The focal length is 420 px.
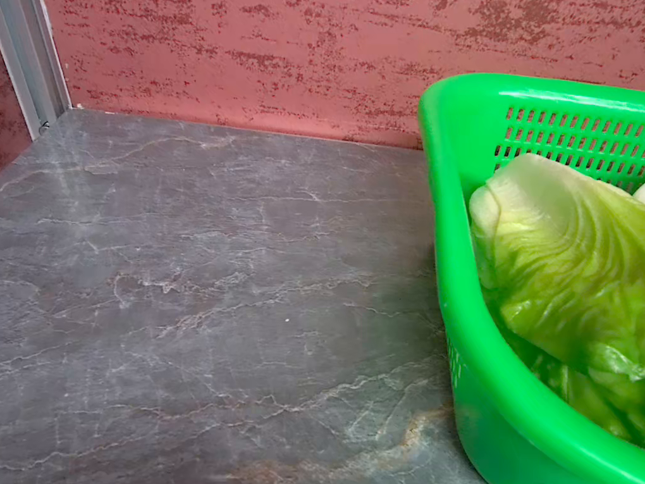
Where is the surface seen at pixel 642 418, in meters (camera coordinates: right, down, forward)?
(0.106, 0.055, 0.140)

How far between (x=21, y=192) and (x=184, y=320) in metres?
0.175

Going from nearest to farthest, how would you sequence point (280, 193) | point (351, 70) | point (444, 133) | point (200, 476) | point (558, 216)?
1. point (200, 476)
2. point (558, 216)
3. point (444, 133)
4. point (280, 193)
5. point (351, 70)

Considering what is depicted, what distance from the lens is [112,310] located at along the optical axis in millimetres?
243

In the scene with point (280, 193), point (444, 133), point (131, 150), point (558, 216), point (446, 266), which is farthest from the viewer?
point (131, 150)

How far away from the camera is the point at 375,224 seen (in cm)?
32.9

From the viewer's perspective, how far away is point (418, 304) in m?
0.272

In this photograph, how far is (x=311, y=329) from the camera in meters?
0.248

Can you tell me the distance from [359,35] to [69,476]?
1.234 ft

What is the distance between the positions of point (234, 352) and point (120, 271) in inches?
3.72

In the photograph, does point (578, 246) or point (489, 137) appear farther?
point (489, 137)

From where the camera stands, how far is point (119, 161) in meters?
0.354

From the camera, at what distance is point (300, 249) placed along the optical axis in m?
0.299

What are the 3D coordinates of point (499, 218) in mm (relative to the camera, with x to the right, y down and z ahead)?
(92, -11, 225)

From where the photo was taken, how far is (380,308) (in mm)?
266

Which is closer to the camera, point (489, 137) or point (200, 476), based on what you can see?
point (200, 476)

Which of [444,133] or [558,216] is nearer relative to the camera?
[558,216]

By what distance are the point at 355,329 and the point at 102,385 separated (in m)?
0.139

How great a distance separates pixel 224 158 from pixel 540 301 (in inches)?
11.11

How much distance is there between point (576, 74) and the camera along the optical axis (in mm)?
408

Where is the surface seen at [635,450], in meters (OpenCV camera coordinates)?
(0.080, 0.050, 0.108)

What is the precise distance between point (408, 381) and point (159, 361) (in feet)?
0.440

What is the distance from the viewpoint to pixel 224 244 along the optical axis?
0.294 m
